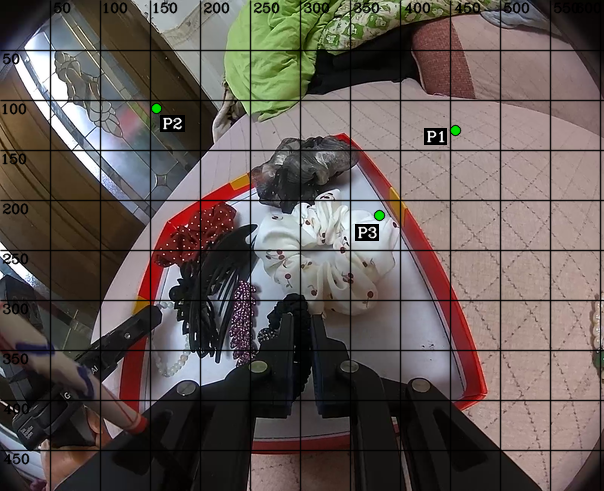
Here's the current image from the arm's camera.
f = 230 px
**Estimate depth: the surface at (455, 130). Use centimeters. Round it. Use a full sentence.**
The camera is separated from the surface at (455, 130) by 20 centimetres.

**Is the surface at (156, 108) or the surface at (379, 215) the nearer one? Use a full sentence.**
Between the surface at (156, 108) and the surface at (379, 215), the one more in the foreground is the surface at (379, 215).

